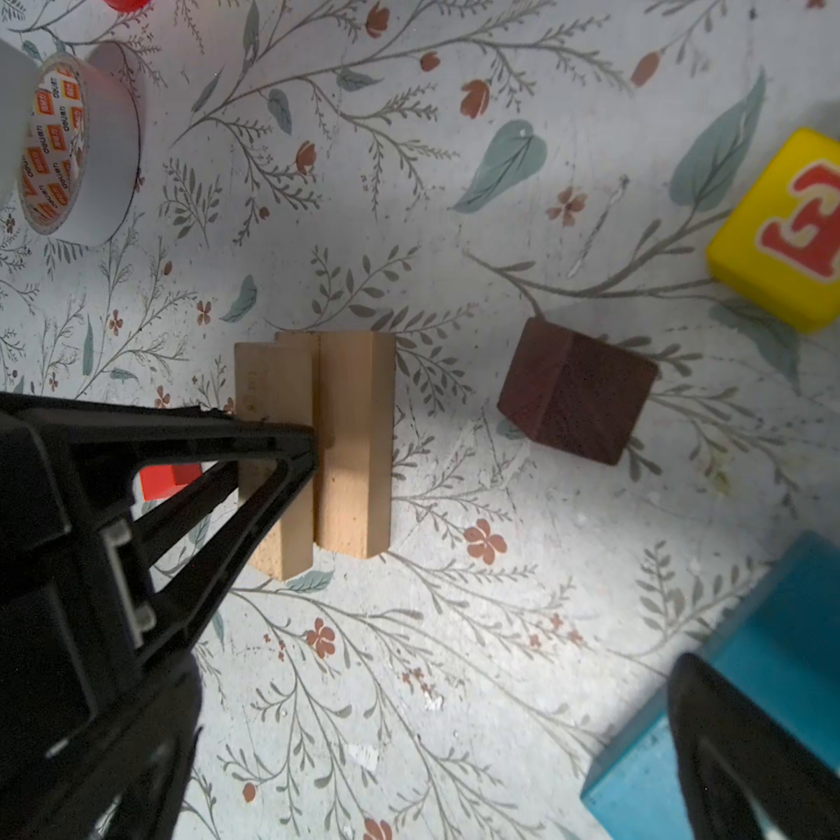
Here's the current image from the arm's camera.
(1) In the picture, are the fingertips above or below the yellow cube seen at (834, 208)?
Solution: In the picture, the fingertips are below the yellow cube seen at (834, 208).
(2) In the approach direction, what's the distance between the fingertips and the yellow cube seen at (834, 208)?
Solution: 40 millimeters from the fingertips.
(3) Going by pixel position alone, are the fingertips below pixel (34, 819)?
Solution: No.
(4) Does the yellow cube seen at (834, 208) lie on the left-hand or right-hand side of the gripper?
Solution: Right.
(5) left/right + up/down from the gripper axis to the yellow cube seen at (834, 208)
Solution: Move the gripper 82 millimeters to the right and 79 millimeters up.
